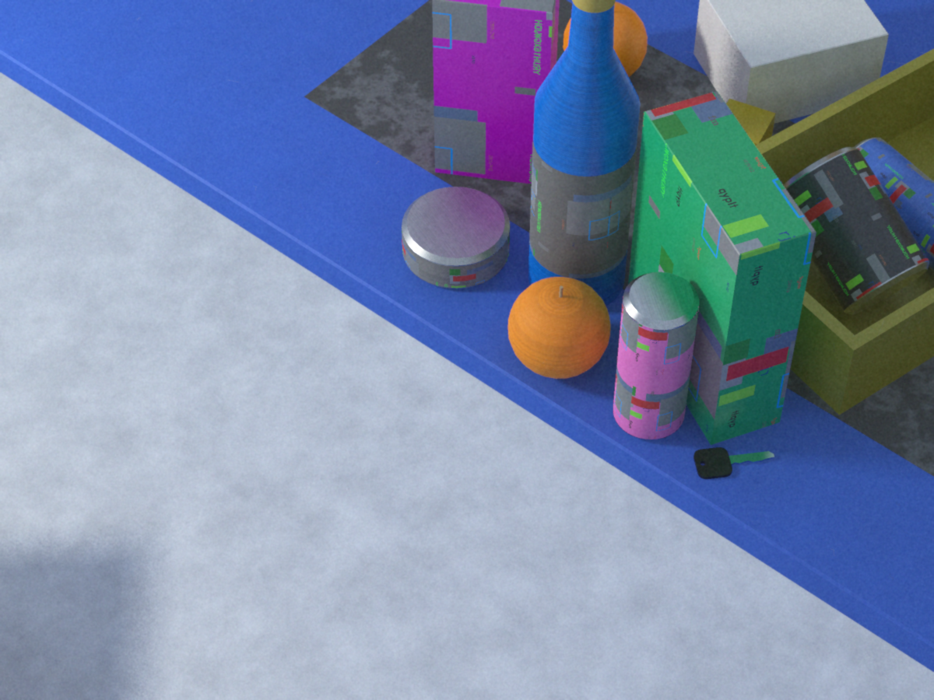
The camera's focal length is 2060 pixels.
(1) Which is more close to camera, the box at (726, 257) or the can at (455, 237)?
Solution: box
(2) Quick one: the spot at (180, 634) nearer the lens than the spot at (815, 290)? Return a boolean.
Solution: False
(3) Which one's further back, the spot at (658, 151) or the spot at (493, 667)?
Solution: spot at (493, 667)
(4) Estimate the true distance between the can at (455, 237) and the box at (726, 257). [m] Round it.
Solution: 0.3
(5) Give me the range from the camera to the spot at (296, 667). [m] Round it.
Solution: 2.4
(6) How far is the spot at (755, 402) from me, looking through this camera, in m? Round it.
Solution: 1.5
